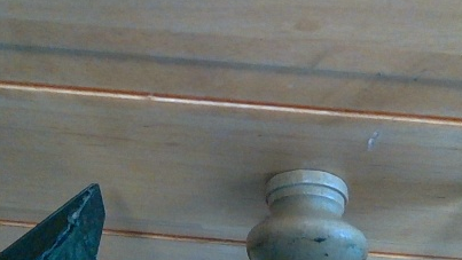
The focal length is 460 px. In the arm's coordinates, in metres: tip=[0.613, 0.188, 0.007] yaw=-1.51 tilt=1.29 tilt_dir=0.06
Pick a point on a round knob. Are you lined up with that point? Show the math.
Round knob: at (306, 226)
Where the gripper would land if lowered straight down: (283, 194)
Offset right in the image: about 0.003 m
Offset up in the image: about -0.011 m
Image right, in the arm's axes = (cos(yaw), sin(yaw)) = (cos(-1.51), sin(-1.51)) = (0.061, -0.998)
Image up, in the arm's axes = (-sin(yaw), cos(yaw)) = (0.998, 0.061)
Move = offset right * image right + offset up * image up = 0.003 * (0.061, -0.998) + (-0.011) * (0.998, 0.061) = (-0.011, -0.004) m
Goal = tip + move = (0.613, 0.188) + (-0.011, -0.004) = (0.602, 0.184) m
Length of the move = sqrt((-0.011)^2 + (-0.004)^2) = 0.012 m
Lined up (within 0.02 m)? 0.012 < 0.02, so yes
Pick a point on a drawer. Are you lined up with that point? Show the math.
Drawer: at (166, 132)
Where the gripper would land if lowered straight down: (283, 194)
Offset right in the image: about -0.023 m
Offset up in the image: about 0.001 m
Image right, in the arm's axes = (cos(yaw), sin(yaw)) = (cos(-1.51), sin(-1.51)) = (0.061, -0.998)
Image up, in the arm's axes = (-sin(yaw), cos(yaw)) = (0.998, 0.061)
Move = offset right * image right + offset up * image up = -0.023 * (0.061, -0.998) + 0.001 * (0.998, 0.061) = (0.000, 0.023) m
Goal = tip + move = (0.613, 0.188) + (0.000, 0.023) = (0.613, 0.211) m
Length of the move = sqrt(0.000^2 + 0.023^2) = 0.023 m
Lined up (within 0.02 m)? 0.023 >= 0.02, so no
